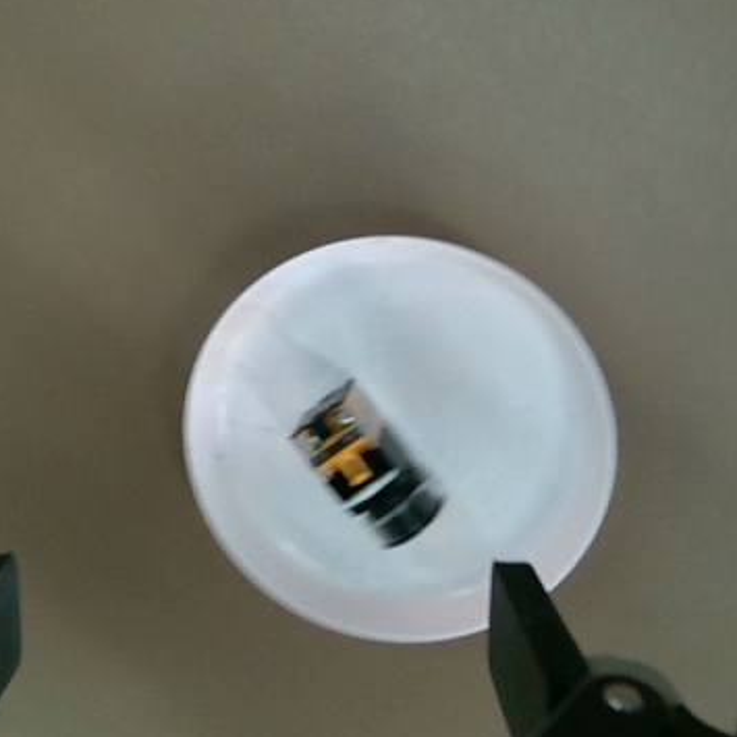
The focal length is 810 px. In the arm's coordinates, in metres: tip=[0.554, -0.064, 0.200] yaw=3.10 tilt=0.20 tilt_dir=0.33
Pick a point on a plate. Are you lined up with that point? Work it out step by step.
Plate: pixel (490, 389)
Spot straight below the gripper: (369, 339)
Gap right in the image ~ 0.053 m
Gap up in the image ~ -0.020 m
Image right, in the arm's axes = (cos(yaw), sin(yaw)) = (cos(3.10), sin(3.10)) = (-0.999, 0.042)
Image up, in the arm's axes = (-sin(yaw), cos(yaw)) = (-0.042, -0.999)
Move = gap right * image right + gap up * image up = 0.053 * (-0.999, 0.042) + (-0.020) * (-0.042, -0.999) = (-0.052, 0.022) m
Target = tip + move = (0.554, -0.064) + (-0.052, 0.022) = (0.502, -0.042) m
Distance to move = sqrt((-0.052)**2 + 0.022**2) = 0.056 m
Lined up (within 0.02 m)? 0.056 >= 0.02, so no
